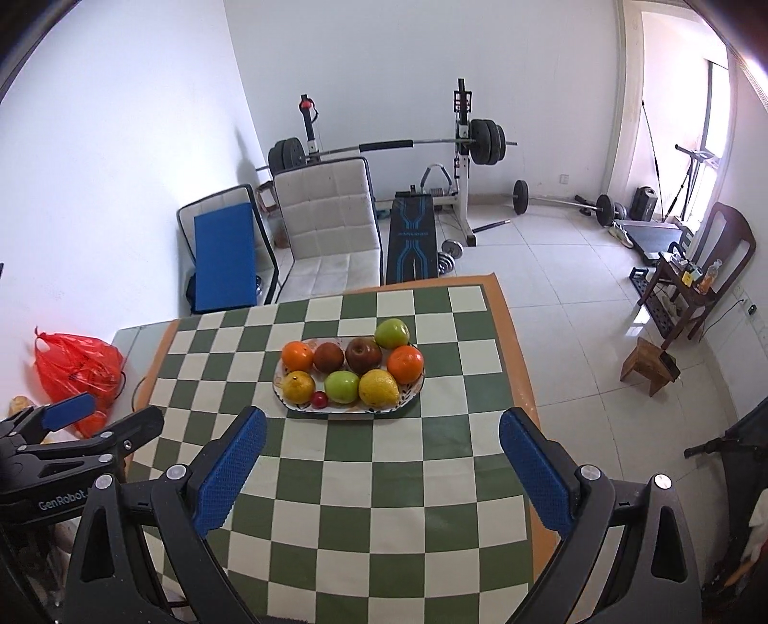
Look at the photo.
(1) Where would the green apple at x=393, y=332 be in the camera's coordinate system (x forward, y right, z up)? Give x, y, z in cm.
Solution: 50.6, 2.0, -1.1
(2) What is the camera-relative position of the lemon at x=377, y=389, in cm, with the axes x forward, y right, z up?
Solution: 44.9, -0.7, -9.7
